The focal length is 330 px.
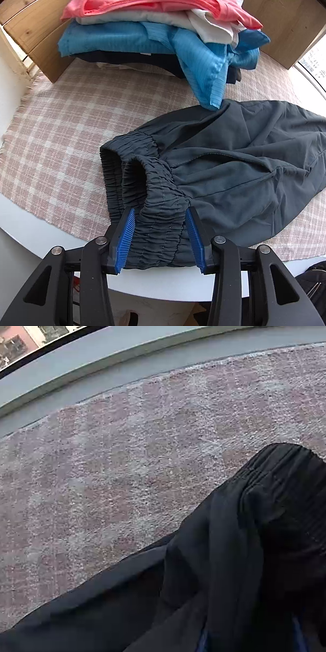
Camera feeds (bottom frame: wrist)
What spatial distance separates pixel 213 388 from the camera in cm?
26.0

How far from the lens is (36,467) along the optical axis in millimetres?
292

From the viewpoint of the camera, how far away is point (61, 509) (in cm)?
25.9

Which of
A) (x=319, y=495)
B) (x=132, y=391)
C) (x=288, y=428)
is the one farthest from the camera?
(x=132, y=391)

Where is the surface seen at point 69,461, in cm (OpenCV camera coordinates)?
(-8.1, -2.5, 27.8)

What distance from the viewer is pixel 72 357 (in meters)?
0.347

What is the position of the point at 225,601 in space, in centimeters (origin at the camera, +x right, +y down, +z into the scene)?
(1.8, 3.4, 9.4)

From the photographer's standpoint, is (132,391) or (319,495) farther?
(132,391)

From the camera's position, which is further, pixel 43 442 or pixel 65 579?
pixel 43 442

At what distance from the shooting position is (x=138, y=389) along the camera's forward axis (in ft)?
0.947

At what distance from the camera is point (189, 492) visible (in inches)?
8.86

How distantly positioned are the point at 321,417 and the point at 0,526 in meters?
0.285

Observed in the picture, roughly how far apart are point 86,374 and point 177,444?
5.91 inches

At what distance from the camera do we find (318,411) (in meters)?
0.221

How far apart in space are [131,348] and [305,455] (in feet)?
0.879

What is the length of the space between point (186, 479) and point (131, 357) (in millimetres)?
159

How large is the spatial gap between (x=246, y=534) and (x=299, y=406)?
0.539 feet

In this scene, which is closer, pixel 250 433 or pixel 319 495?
pixel 319 495

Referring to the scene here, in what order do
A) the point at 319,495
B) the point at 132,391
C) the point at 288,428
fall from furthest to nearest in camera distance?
1. the point at 132,391
2. the point at 288,428
3. the point at 319,495

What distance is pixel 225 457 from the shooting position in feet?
0.748

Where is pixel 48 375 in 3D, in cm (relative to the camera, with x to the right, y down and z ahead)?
(-13.7, -13.1, 35.1)

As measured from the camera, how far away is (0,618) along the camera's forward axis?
0.786 feet
